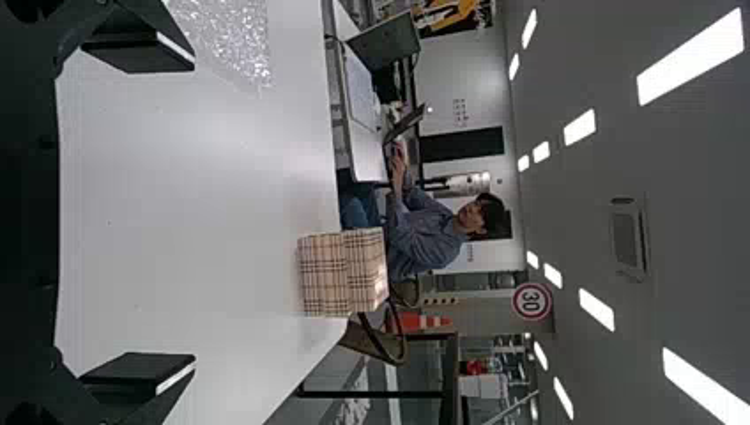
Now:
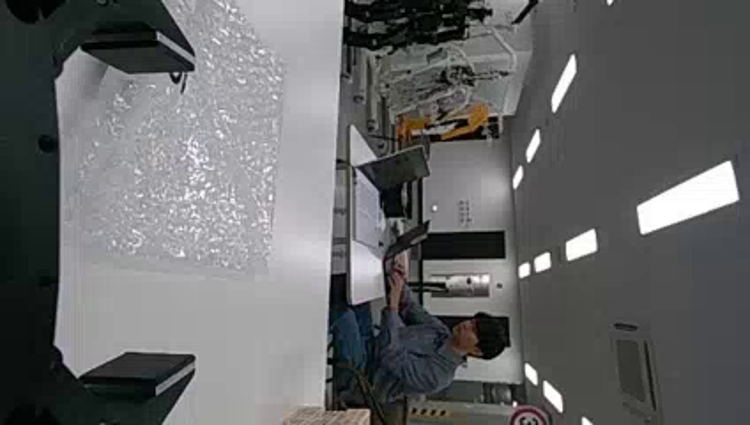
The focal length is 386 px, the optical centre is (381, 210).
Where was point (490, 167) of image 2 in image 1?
[485, 59]
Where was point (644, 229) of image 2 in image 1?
[644, 99]
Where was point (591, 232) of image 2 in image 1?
[589, 113]
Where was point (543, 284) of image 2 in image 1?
[543, 173]
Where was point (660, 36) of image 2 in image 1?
out of view
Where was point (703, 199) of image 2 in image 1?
[706, 56]
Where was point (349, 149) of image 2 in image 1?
[335, 24]
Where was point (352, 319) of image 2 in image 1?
[360, 208]
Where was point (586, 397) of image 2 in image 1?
[583, 271]
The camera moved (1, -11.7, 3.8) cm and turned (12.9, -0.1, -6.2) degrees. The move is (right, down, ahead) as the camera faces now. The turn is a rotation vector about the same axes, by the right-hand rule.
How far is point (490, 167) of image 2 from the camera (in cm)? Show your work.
Match in image 1: (485, 59)
Lens distortion: small
Corrected for the turn = (485, 59) rotated by (-12.9, 0.1, 6.2) degrees = (490, 164)
Shift in y = 164 - 167 = -3 px, too small to triangulate
Estimated depth ≈ 977.7 cm
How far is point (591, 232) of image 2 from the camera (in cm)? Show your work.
Match in image 1: (589, 113)
Lens distortion: small
Corrected for the turn = (589, 113) rotated by (-12.9, 0.1, 6.2) degrees = (589, 224)
Shift in y = 224 - 232 = -8 px, too small to triangulate
Estimated depth ≈ 469.2 cm
